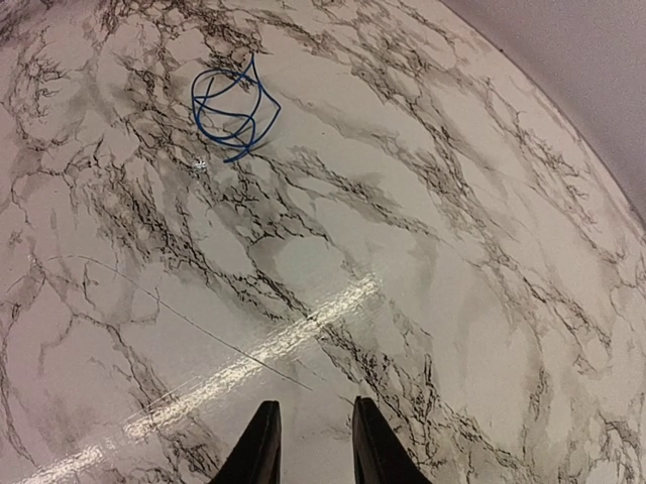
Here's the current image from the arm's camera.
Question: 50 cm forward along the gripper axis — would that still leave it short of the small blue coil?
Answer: no

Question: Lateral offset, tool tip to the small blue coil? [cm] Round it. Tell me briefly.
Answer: Approximately 10 cm left.

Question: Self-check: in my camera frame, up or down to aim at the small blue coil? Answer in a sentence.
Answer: That's a move up.

